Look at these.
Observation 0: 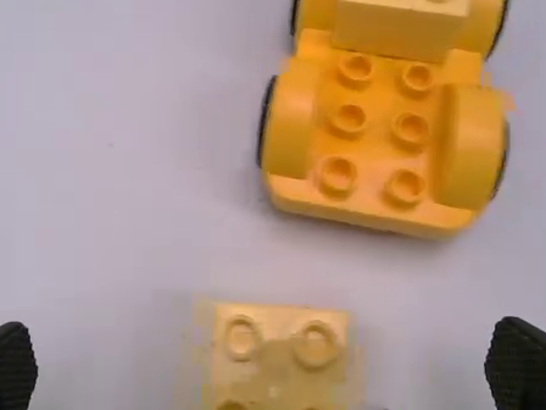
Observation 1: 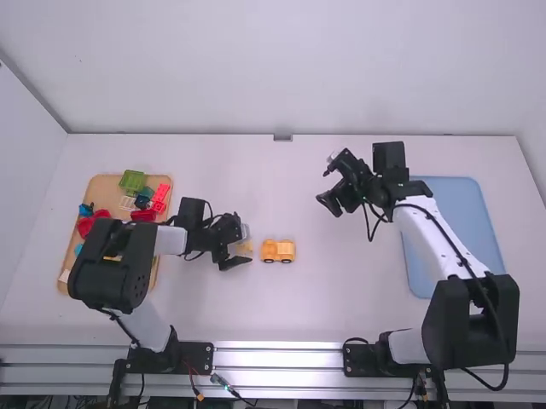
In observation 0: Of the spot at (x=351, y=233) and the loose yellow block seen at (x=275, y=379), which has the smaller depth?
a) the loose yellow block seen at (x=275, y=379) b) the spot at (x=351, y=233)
a

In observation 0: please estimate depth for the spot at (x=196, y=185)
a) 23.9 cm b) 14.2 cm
b

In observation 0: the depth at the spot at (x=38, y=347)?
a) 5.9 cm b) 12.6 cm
b

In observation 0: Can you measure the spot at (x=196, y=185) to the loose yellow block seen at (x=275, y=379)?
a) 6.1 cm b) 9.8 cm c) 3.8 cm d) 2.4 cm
a

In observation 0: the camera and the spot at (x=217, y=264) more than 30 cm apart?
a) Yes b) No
b

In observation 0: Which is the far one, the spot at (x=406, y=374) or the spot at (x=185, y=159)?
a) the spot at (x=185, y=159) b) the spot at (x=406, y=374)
a

